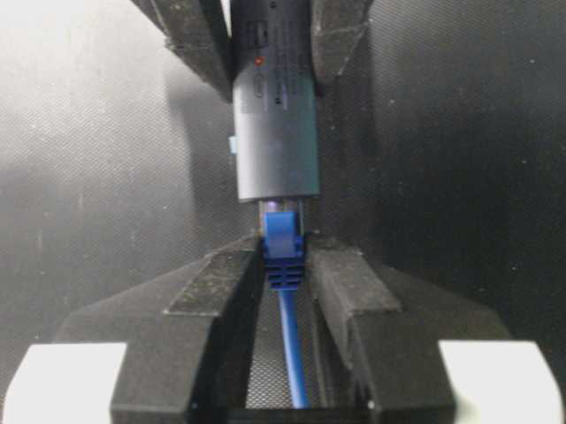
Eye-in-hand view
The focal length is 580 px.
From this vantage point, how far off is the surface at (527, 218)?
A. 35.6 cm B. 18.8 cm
B
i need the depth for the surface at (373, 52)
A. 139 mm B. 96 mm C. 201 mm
C
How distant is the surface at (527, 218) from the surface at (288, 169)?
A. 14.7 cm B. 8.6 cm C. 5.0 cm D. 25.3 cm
B
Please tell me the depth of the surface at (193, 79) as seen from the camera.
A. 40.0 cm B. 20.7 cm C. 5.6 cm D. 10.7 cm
B
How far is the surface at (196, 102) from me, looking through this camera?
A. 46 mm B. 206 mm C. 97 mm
B
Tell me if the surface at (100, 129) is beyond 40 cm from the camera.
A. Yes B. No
B
